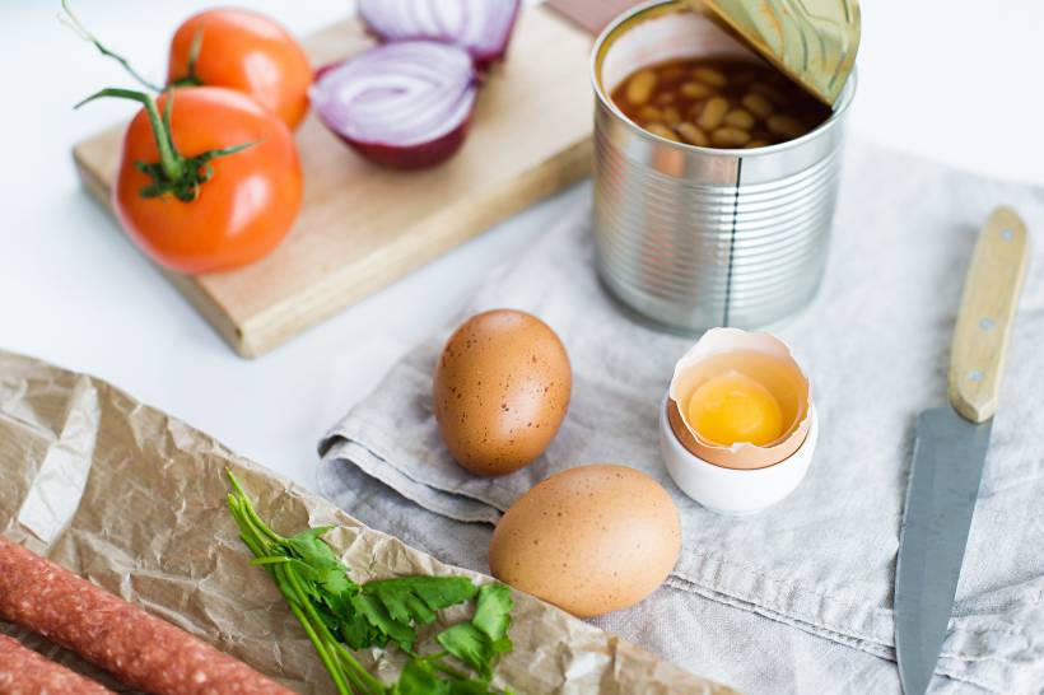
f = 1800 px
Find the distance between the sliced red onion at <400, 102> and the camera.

The depth is 27.0 in.

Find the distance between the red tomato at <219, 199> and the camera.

The depth is 24.8 in.

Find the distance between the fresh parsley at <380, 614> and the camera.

The depth is 20.9 in.

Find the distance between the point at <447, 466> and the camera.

The depth is 23.2 in.

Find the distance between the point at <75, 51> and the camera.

The depth is 31.3 in.

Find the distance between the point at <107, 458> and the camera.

The depth is 23.0 in.

